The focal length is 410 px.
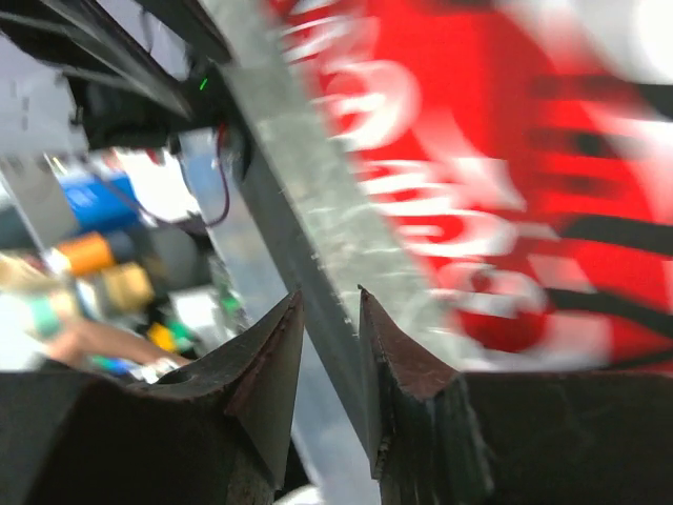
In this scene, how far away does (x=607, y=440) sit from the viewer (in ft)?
0.100

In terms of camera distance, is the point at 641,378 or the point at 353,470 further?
the point at 353,470

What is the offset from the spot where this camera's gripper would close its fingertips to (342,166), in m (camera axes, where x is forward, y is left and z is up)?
(0.118, -0.004, 0.072)

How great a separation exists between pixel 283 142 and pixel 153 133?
0.175 meters

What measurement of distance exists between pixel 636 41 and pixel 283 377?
0.119 metres

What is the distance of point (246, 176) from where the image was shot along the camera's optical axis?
48.6cm

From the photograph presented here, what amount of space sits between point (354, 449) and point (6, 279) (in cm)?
213.1

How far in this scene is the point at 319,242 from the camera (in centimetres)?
34.6

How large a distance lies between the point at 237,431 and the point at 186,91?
0.465 m

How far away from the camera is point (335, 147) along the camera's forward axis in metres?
0.268

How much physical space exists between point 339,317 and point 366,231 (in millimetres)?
114

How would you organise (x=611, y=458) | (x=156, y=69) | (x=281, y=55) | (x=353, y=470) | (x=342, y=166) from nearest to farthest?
1. (x=611, y=458)
2. (x=156, y=69)
3. (x=342, y=166)
4. (x=281, y=55)
5. (x=353, y=470)

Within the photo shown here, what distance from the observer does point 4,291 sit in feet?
6.095

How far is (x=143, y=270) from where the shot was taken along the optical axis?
2160mm

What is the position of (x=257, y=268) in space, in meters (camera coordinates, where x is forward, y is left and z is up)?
(0.598, 0.127, -0.026)

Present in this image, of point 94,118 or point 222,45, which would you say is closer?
point 222,45

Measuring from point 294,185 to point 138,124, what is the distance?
0.640 ft

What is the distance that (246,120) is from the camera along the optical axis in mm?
430

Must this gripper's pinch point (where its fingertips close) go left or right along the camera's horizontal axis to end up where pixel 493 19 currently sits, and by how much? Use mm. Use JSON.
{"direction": "right", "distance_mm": 50}

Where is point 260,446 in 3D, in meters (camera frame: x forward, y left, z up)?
(0.080, 0.017, -0.038)

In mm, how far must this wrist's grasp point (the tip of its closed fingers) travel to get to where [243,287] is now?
635

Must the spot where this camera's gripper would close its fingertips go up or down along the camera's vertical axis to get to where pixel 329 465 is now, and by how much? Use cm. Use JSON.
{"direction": "down", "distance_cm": 28.1}

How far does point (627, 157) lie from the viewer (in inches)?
4.16

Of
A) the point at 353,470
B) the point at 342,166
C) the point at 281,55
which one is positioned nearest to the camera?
the point at 342,166

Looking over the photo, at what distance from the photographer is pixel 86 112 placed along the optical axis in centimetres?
39.2

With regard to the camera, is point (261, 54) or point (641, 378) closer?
point (641, 378)

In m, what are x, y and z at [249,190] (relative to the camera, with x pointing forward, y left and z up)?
(0.498, 0.114, 0.072)
